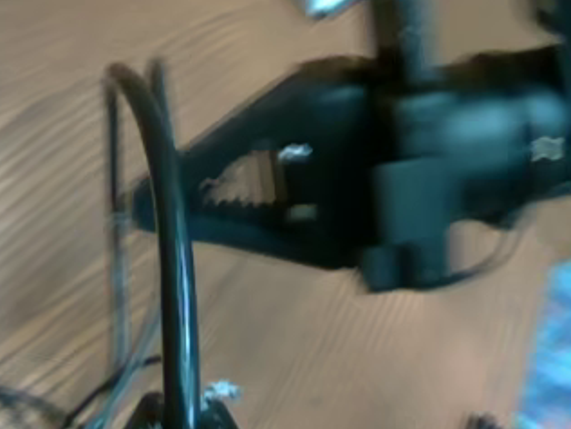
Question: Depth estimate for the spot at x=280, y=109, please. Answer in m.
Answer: 0.194 m.

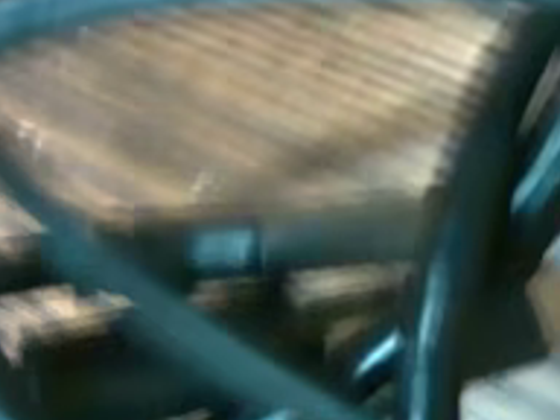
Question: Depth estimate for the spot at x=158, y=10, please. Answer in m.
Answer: 0.127 m.

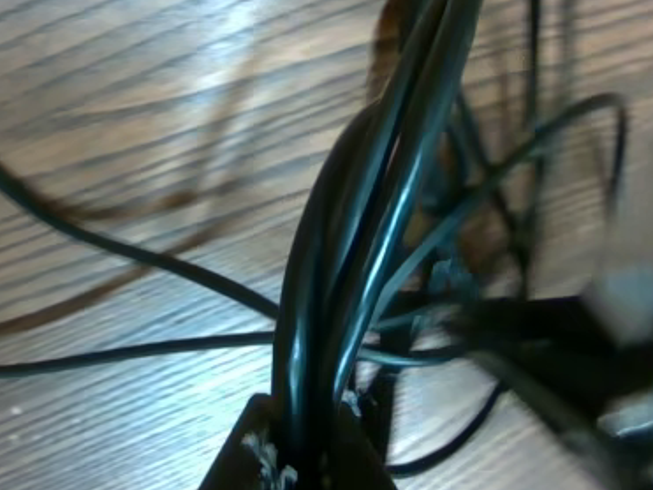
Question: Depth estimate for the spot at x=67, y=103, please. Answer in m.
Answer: 0.165 m.

